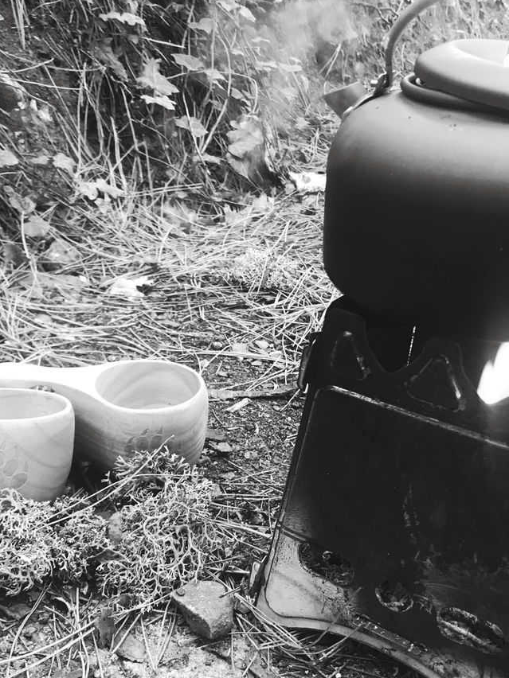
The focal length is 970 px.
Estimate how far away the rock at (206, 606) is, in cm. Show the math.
Edge pixels: (190, 581), (226, 635)
Real size: about 3.3 cm
Apparent size = sqrt((226 - 190)^2 + (635 - 581)^2) = 65 px
Depth = focal length * real size / apparent size = 970 * 3.3 / 65 = 49.2 cm
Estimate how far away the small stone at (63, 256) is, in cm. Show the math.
Edge pixels: (40, 256), (81, 256)
Real size: about 3.6 cm
Apparent size = 81 - 40 = 41 px
Depth = focal length * real size / apparent size = 970 * 3.6 / 41 = 85.2 cm
